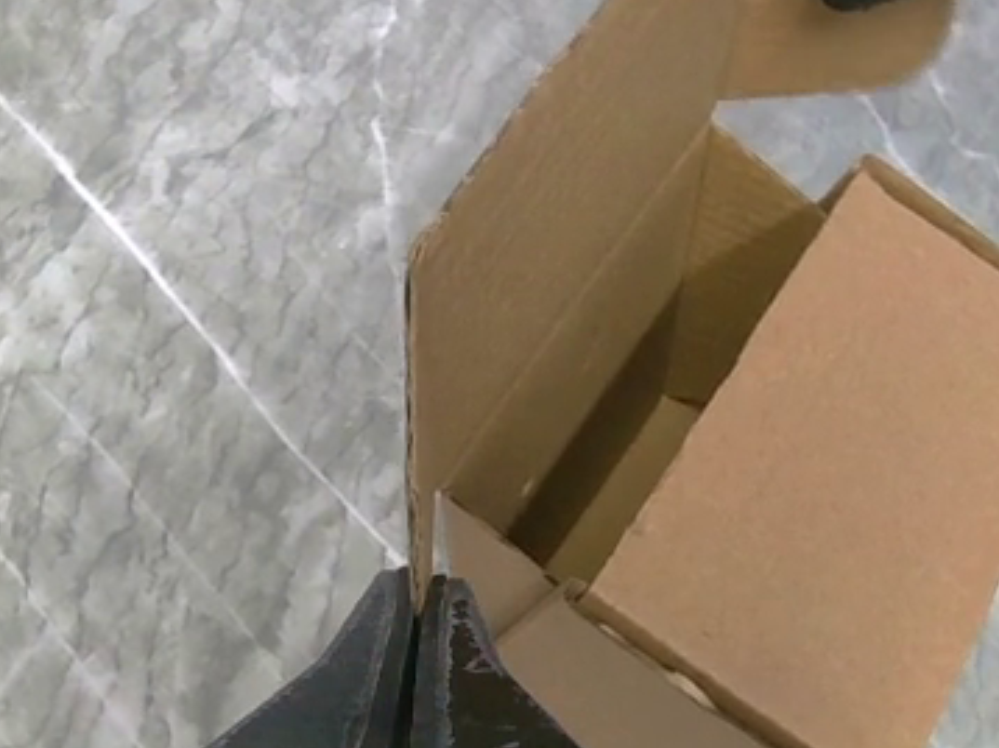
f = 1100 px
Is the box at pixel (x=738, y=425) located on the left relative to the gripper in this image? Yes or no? No.
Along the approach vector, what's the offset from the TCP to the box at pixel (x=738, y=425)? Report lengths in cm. Something like 4.5 cm.
